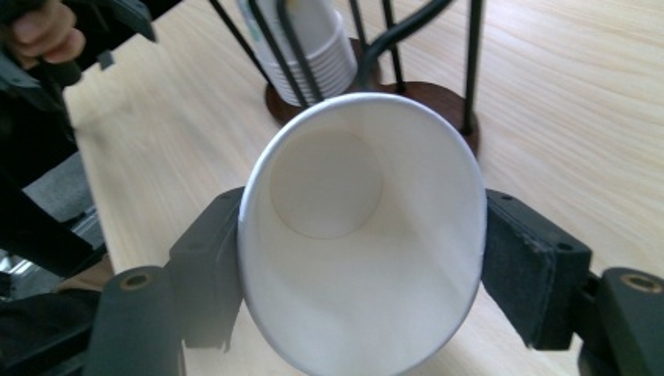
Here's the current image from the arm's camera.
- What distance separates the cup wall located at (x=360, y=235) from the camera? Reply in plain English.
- The camera is 15.4 cm from the cup wall located at (x=360, y=235).
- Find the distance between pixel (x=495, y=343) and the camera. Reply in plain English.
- Approximately 17.2 cm.
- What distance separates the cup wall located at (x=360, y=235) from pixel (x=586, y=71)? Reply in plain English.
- Best guess: 21.0 cm.
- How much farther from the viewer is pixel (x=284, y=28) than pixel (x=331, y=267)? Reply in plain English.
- The gap is 4.7 cm.
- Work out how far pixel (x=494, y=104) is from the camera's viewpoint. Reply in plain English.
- Maybe 24.5 cm.
